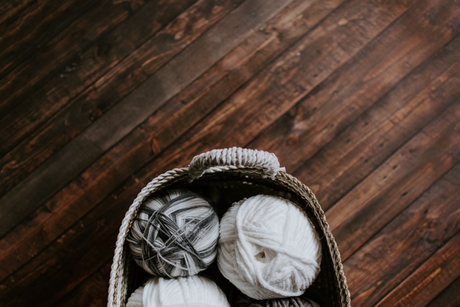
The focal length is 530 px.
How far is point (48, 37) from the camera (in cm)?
71.0
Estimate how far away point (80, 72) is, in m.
0.702
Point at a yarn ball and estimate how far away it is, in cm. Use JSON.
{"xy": [268, 248], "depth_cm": 52.2}
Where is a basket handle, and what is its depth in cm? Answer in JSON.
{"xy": [233, 162], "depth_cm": 47.6}
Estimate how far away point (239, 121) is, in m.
0.687
